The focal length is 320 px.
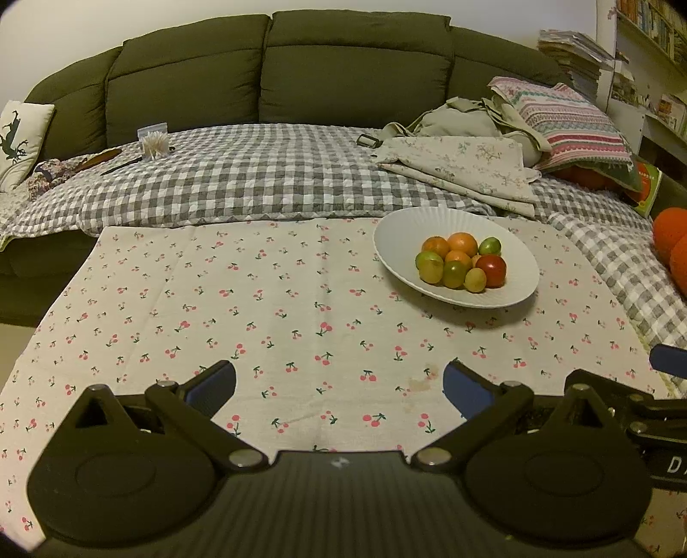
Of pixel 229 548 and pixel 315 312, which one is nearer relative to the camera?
pixel 229 548

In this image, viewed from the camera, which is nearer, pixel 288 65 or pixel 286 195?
pixel 286 195

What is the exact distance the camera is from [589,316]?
0.32m

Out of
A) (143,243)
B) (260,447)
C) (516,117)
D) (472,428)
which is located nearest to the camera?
(472,428)

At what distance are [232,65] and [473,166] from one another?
0.77 m

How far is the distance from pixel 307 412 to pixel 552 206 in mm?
581

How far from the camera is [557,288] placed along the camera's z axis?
0.36 m

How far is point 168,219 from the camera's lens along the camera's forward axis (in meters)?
0.46

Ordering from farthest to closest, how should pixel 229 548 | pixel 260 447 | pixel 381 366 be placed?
pixel 381 366 > pixel 260 447 > pixel 229 548

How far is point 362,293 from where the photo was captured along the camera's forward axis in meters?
0.36

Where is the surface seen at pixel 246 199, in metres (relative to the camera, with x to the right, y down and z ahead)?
(-0.143, -0.137, 0.465)

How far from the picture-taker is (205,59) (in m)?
0.76

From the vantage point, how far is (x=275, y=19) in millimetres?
789

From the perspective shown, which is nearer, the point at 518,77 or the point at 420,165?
the point at 420,165

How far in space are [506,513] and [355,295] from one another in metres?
0.31

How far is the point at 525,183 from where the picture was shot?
511mm

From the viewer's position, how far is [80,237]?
44.7 cm

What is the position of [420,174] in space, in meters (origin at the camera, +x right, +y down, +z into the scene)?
(0.137, -0.192, 0.504)

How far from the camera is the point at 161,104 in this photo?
78.5 cm

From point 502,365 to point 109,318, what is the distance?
1.428ft

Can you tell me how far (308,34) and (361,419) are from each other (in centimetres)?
104.5

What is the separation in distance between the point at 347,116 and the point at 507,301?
75.8 centimetres

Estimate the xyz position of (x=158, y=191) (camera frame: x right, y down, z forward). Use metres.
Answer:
(-0.302, -0.162, 0.456)
